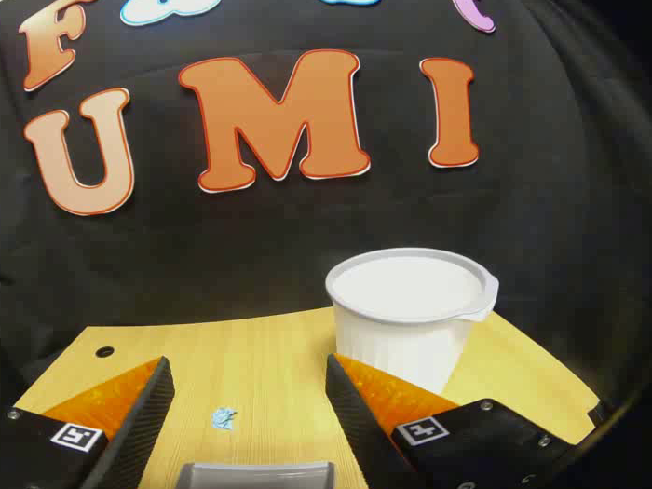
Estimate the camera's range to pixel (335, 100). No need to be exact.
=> It's about 0.57 m away.
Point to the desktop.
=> (278, 357)
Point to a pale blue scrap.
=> (224, 418)
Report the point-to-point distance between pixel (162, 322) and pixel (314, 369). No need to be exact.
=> It's about 0.46 m.
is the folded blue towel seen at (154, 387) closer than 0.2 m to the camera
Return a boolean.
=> I don't see any folded blue towel in this image.
